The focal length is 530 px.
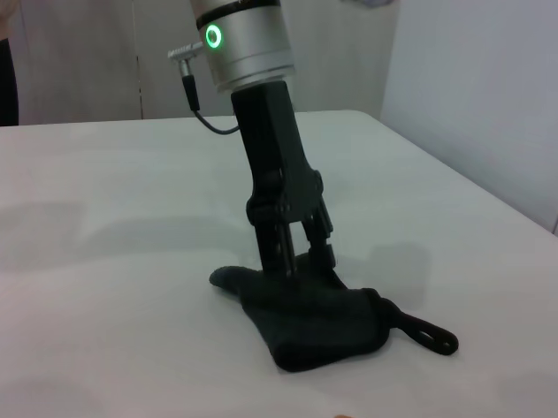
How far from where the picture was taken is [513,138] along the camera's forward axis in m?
0.623

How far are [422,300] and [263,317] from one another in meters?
0.138

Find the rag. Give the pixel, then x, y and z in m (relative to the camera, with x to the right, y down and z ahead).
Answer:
(324, 320), at (0.033, 0.081, 0.388)

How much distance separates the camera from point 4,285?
0.412 metres

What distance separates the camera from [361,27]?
3.376 feet

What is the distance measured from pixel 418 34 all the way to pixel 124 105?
4.398 ft

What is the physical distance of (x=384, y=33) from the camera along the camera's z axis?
95.8 cm

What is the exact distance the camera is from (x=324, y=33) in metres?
1.166

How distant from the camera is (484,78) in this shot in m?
0.655

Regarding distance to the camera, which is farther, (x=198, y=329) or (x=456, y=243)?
(x=456, y=243)

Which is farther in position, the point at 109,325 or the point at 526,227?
the point at 526,227

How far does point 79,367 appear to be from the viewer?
0.346m

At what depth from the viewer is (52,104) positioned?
181.7 cm

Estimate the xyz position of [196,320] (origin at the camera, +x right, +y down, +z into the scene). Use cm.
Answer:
(-6.0, 8.2, 39.4)

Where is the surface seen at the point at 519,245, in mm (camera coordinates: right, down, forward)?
(240, 36, 536)

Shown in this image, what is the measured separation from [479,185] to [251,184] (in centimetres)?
29.6

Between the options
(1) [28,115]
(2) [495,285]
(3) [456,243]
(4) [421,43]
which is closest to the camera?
(2) [495,285]

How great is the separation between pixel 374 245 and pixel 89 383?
0.922 feet
